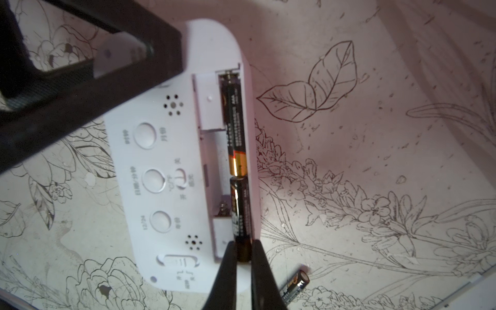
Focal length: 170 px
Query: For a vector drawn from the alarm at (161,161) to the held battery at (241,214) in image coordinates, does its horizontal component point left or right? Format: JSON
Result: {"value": "right"}
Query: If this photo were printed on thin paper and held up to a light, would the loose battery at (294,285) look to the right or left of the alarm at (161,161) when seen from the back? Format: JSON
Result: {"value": "left"}
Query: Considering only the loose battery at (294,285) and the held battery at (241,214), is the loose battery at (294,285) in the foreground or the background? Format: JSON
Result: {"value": "the background"}
